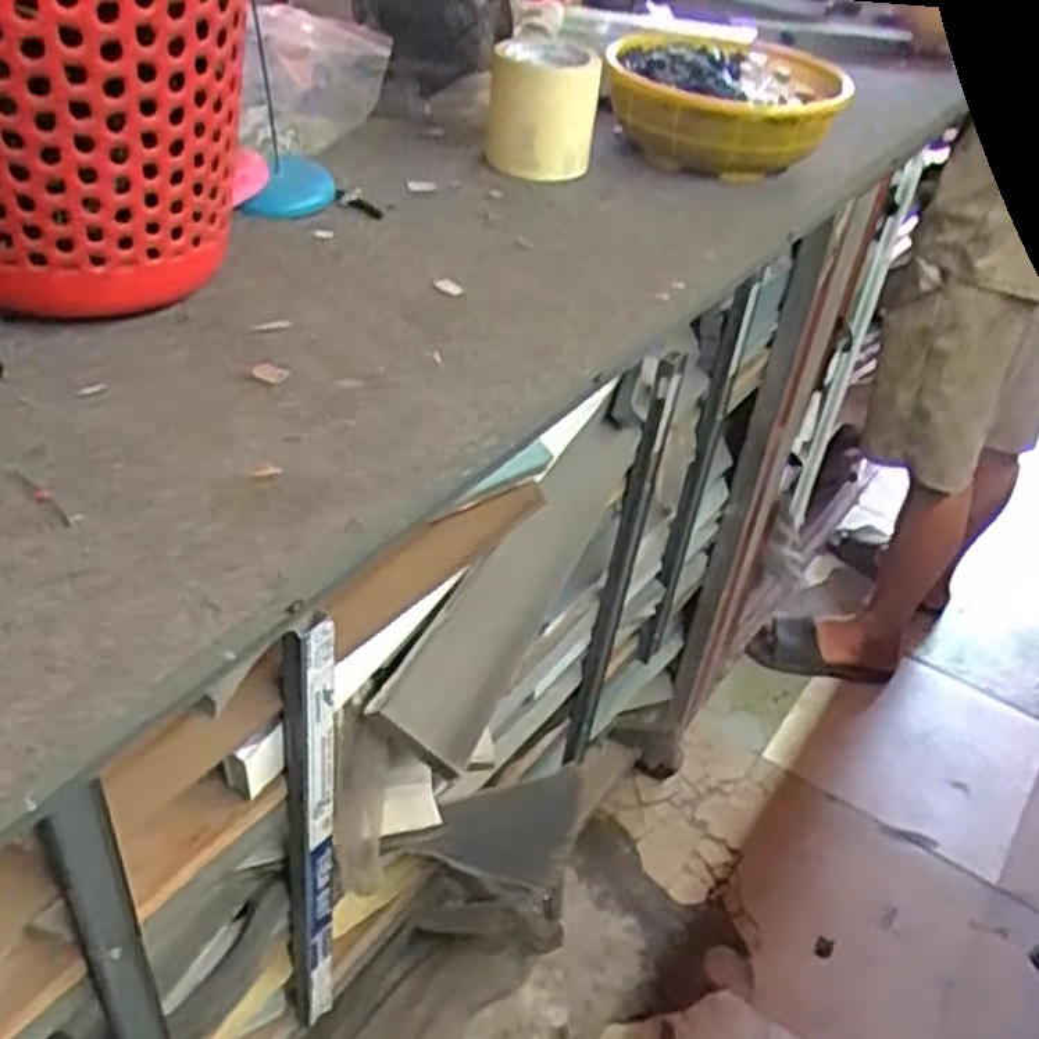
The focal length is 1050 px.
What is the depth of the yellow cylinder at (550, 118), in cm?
89.9
